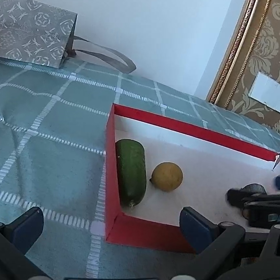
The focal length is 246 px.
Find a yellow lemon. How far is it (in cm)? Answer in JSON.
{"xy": [167, 176], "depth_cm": 23.6}
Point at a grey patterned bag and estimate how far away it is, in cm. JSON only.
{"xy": [16, 28], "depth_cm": 41.3}
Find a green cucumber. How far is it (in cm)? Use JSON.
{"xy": [132, 172], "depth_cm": 20.7}
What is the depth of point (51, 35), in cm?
43.4
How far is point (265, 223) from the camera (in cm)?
16.4
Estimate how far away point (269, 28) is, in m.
0.571
